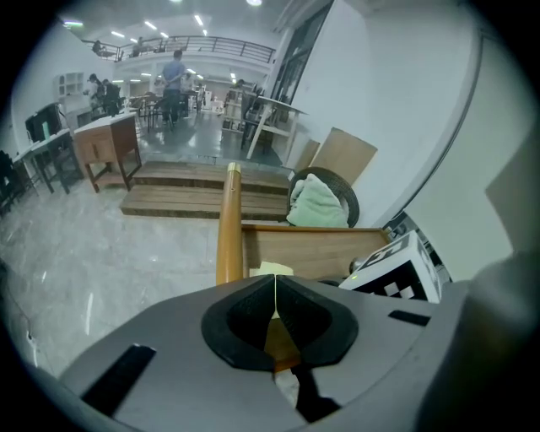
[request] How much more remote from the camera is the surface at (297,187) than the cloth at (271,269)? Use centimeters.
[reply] about 63.8cm
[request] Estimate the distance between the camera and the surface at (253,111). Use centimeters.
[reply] about 217.2cm
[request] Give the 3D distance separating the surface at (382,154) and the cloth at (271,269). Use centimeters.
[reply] about 104.9cm
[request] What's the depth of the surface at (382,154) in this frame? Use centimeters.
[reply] about 69.0cm
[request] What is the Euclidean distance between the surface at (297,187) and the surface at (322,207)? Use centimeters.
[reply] about 21.9cm
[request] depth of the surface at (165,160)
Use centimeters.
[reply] about 115.6cm
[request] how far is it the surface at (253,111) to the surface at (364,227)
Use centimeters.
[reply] about 277.9cm
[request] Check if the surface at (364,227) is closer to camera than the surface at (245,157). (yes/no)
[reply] yes
